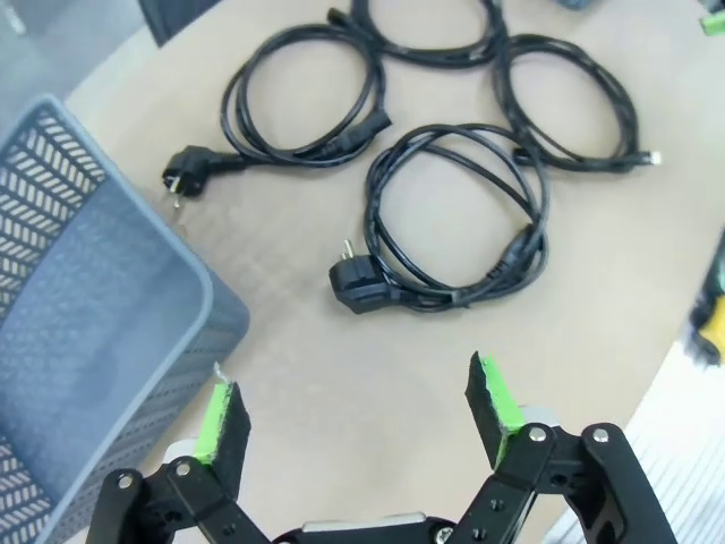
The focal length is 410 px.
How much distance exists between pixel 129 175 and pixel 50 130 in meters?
0.100

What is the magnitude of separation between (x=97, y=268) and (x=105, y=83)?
21.4 cm

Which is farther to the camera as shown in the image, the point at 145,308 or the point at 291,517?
the point at 145,308

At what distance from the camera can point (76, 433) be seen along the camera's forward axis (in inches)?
11.33

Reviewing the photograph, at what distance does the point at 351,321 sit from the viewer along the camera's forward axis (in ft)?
1.036

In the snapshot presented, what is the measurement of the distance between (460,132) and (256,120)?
0.180 m

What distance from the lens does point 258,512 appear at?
28.5 cm

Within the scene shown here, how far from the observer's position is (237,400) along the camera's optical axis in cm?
13.3

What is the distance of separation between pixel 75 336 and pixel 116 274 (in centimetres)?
7.0

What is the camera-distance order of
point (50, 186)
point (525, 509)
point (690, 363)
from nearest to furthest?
point (525, 509) < point (50, 186) < point (690, 363)

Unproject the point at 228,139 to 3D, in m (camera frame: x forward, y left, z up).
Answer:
(0.321, 0.114, 0.116)

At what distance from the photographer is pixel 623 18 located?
393 millimetres

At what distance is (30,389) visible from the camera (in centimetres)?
29.1

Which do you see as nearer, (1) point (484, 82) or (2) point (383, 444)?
(2) point (383, 444)

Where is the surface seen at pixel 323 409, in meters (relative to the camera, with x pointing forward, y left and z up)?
(0.303, 0.031, -0.101)

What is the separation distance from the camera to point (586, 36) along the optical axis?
0.379 m

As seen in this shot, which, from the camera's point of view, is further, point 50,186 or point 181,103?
point 181,103

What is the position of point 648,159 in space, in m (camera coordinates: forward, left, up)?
(0.328, -0.283, 0.118)

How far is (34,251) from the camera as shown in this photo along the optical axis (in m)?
0.296

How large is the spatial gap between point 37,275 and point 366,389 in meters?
0.330

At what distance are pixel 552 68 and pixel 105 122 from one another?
1.538 feet

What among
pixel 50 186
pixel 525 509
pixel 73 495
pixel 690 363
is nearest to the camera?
pixel 525 509

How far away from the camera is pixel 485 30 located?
0.365m
